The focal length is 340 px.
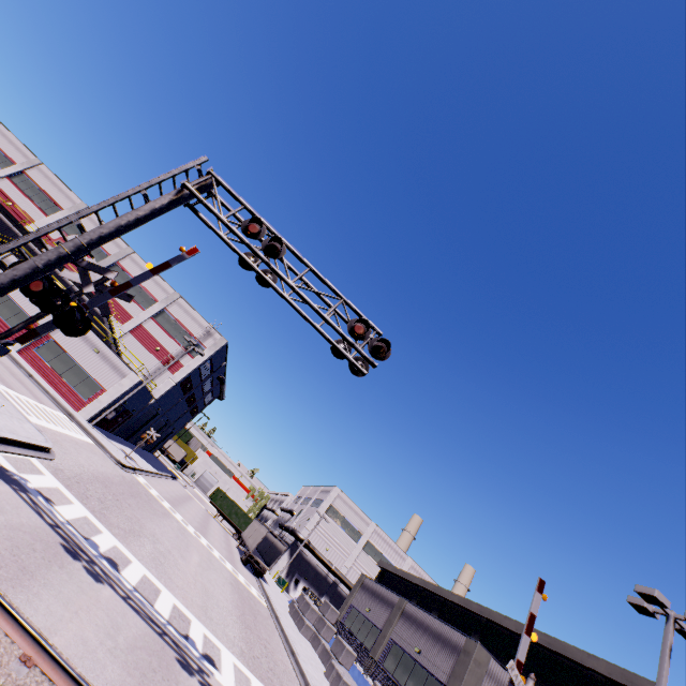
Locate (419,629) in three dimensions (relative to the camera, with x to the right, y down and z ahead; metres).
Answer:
(5.01, 18.76, 22.44)

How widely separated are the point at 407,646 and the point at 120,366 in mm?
30355

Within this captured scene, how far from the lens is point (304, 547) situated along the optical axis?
49375 mm

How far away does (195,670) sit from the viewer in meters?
9.01

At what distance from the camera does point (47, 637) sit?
19.1 ft

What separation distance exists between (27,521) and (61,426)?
1477 cm

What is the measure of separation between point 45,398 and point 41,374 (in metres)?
6.24

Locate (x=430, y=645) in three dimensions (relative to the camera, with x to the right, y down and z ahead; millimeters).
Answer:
(5305, 18387, 20828)

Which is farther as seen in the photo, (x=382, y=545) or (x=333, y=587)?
(x=382, y=545)

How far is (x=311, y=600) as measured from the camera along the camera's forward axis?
32.6m

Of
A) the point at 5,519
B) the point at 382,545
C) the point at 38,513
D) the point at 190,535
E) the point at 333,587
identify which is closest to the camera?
the point at 5,519

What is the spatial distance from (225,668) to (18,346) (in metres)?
30.0

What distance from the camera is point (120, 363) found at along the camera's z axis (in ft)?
98.0

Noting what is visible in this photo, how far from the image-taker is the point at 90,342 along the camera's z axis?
2972cm

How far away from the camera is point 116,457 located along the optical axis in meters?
24.5

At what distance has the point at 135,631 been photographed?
26.9ft

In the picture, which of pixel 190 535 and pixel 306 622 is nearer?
pixel 190 535

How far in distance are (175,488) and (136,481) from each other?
2149 centimetres

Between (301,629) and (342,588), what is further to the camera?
(342,588)

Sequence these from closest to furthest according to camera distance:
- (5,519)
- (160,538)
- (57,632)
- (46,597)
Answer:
(57,632), (46,597), (5,519), (160,538)

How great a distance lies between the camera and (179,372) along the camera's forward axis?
38.5 metres

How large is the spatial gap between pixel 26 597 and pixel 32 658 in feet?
6.22

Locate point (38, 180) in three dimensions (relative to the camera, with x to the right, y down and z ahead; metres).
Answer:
(-36.95, -19.68, 41.56)
